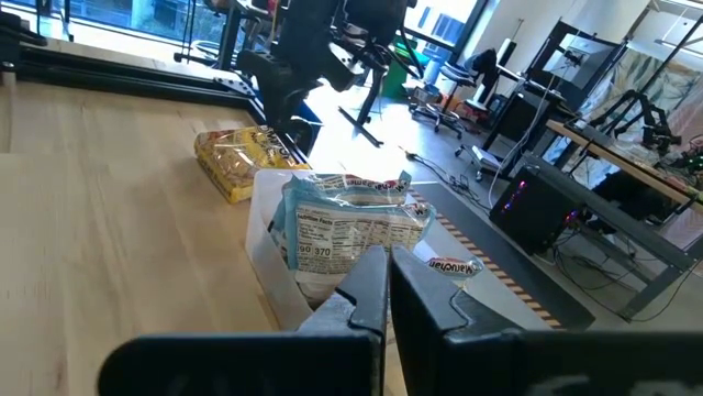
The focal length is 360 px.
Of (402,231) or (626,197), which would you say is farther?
(626,197)

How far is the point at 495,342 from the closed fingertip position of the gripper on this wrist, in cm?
6.8

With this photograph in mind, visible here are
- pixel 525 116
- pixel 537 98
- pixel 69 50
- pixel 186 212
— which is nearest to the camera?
pixel 186 212

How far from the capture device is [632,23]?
3.713m

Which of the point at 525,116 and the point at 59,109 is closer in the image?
the point at 59,109

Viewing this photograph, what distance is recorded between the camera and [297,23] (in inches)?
16.65

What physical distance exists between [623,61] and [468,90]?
6.043ft

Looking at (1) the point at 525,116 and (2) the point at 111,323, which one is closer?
(2) the point at 111,323

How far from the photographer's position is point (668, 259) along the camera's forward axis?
87.72 inches

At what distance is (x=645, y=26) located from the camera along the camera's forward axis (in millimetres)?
3632

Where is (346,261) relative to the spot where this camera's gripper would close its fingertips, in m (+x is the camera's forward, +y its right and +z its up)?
(0.182, -0.020, -0.032)

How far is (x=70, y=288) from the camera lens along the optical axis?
0.858 ft

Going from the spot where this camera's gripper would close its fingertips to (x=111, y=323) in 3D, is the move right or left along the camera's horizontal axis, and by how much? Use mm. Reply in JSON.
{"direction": "left", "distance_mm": 187}

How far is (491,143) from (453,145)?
0.417 meters

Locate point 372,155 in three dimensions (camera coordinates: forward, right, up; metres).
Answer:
(2.982, 0.120, 0.360)

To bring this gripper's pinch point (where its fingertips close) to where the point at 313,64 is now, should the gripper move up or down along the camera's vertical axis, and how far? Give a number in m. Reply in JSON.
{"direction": "up", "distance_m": 0.185}

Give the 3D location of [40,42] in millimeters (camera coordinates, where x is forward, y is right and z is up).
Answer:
(502, -454, 222)

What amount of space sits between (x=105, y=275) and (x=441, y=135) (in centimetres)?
421.6

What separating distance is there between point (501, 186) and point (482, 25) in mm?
2601

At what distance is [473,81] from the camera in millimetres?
4544

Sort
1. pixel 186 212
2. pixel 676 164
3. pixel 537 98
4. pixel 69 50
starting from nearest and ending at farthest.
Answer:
pixel 186 212, pixel 69 50, pixel 676 164, pixel 537 98

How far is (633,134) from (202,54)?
366.9 centimetres

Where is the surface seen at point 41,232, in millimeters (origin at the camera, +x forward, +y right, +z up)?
(289, -261, -28)

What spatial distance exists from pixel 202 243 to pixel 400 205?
19.6 centimetres

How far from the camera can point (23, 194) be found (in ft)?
1.024

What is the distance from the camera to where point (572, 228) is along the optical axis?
8.861 ft

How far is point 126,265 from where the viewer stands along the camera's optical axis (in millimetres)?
295
